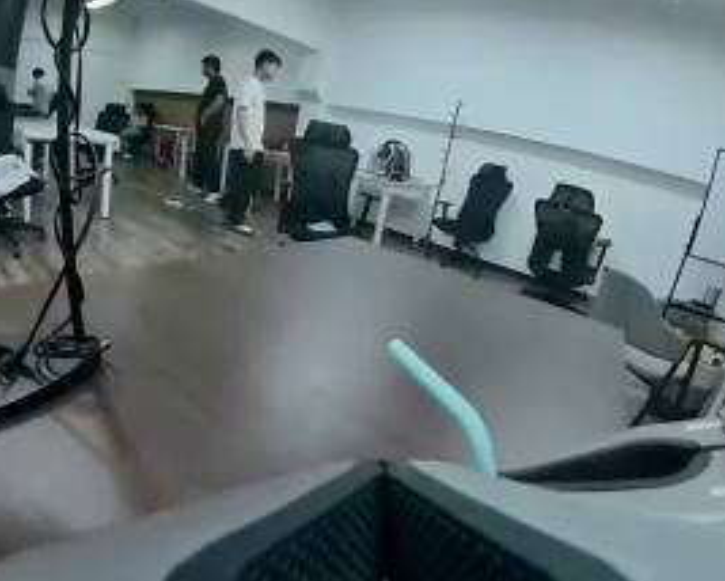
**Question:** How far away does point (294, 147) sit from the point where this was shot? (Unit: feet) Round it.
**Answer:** Around 8 ft.

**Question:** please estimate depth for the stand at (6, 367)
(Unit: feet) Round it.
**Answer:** Around 1 ft.

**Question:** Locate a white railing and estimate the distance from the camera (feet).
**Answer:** I can't spot any white railing.

